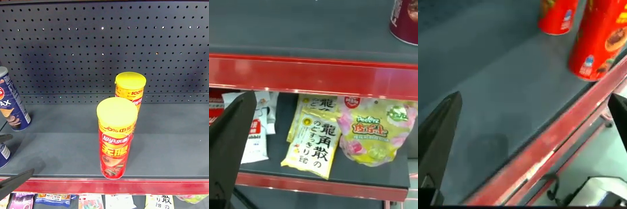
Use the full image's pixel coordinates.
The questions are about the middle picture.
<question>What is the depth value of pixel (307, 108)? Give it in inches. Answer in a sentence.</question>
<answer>The range from the camera to pixel (307, 108) is 27.0 inches.</answer>
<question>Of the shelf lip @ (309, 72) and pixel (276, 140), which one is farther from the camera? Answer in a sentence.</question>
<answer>Between pixel (276, 140) and the shelf lip @ (309, 72), the more distant from the lens is pixel (276, 140).</answer>
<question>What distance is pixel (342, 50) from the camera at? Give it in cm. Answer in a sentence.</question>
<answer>The distance between the lens and pixel (342, 50) is 23.7 centimeters.</answer>
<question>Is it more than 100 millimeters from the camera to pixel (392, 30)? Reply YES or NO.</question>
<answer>YES</answer>
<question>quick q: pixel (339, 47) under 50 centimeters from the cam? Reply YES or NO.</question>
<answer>YES</answer>
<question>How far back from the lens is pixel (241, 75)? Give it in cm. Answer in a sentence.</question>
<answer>The depth of pixel (241, 75) is 25.9 centimeters.</answer>
